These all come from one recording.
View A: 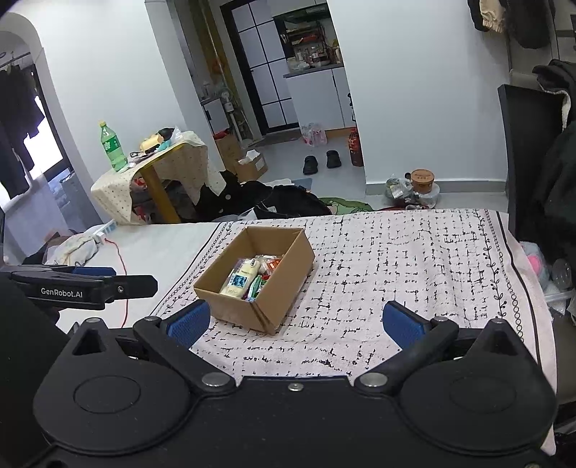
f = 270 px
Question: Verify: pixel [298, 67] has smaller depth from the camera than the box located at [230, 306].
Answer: No.

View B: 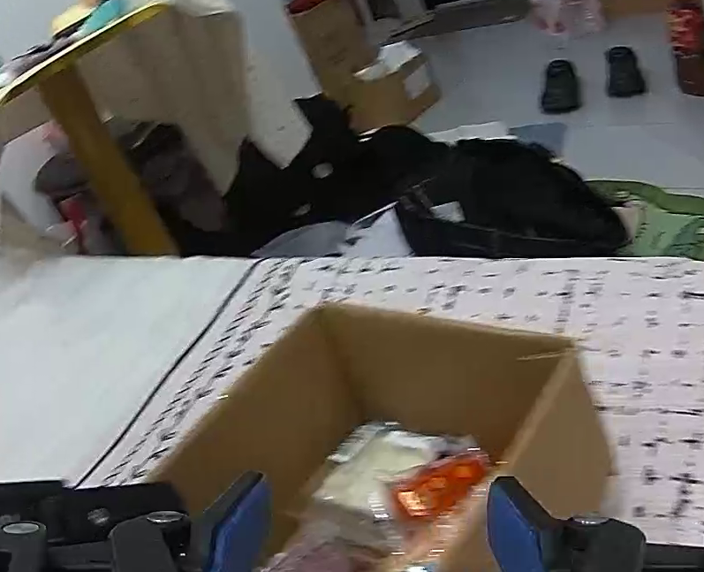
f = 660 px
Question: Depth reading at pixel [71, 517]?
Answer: ~14.7cm.

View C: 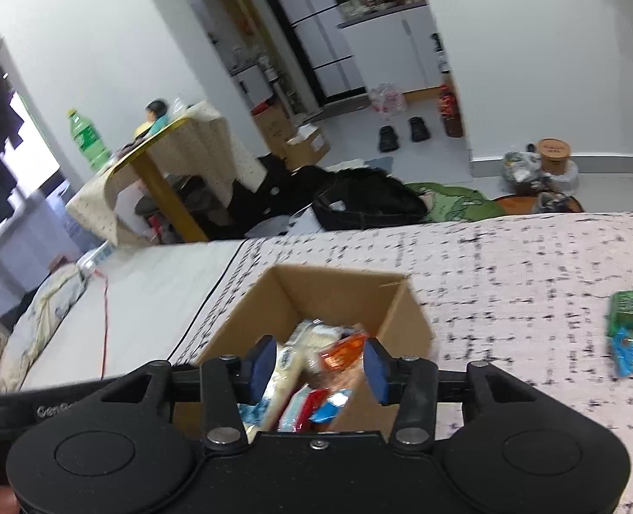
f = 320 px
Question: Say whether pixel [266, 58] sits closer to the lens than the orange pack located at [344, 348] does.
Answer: No.

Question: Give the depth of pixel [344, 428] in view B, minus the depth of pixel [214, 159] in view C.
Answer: -80.1cm.

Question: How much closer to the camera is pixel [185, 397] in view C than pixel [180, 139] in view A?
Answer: 93.9cm.

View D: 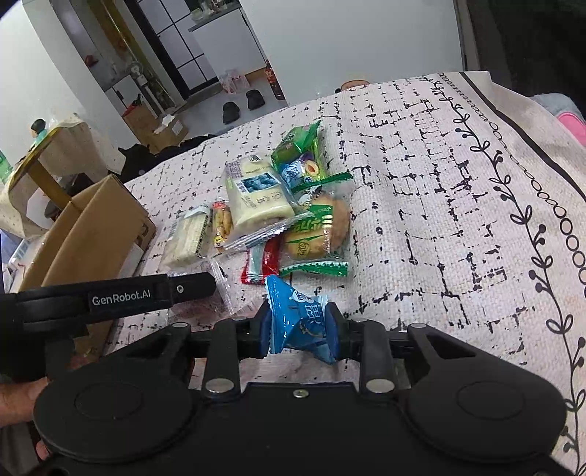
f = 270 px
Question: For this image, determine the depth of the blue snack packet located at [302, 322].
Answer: ~12.2cm.

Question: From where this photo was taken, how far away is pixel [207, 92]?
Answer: ~251.8cm.

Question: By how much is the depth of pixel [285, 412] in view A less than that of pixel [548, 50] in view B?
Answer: 206.8cm.

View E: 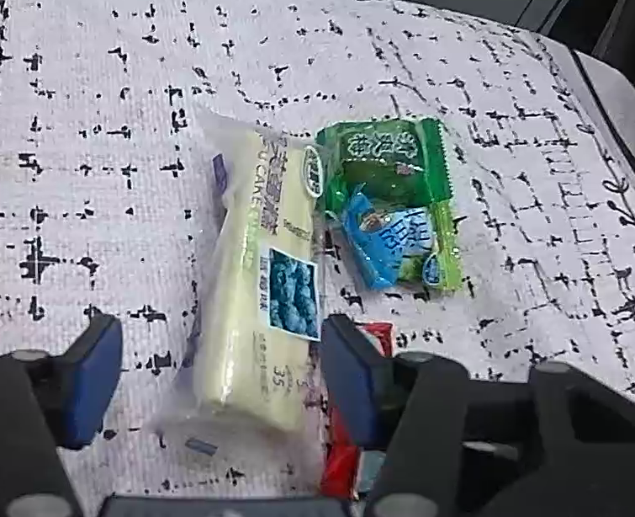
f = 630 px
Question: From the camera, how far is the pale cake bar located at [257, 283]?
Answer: ~20.4cm.

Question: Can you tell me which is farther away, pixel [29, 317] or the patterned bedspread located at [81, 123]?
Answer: The patterned bedspread located at [81, 123].

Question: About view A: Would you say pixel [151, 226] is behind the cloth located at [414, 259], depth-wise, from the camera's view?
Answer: Yes.

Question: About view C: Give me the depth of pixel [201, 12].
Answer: ~217.8cm.

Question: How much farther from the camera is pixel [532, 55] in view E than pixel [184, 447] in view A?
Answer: 37.3cm.

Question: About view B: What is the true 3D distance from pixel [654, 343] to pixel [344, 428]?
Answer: ~18.9cm.

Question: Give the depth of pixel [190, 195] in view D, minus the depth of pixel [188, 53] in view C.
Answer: -97.4cm.

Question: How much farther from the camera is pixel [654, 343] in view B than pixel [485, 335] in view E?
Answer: 8.8cm.

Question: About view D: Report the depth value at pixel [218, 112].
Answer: ~194.3cm.

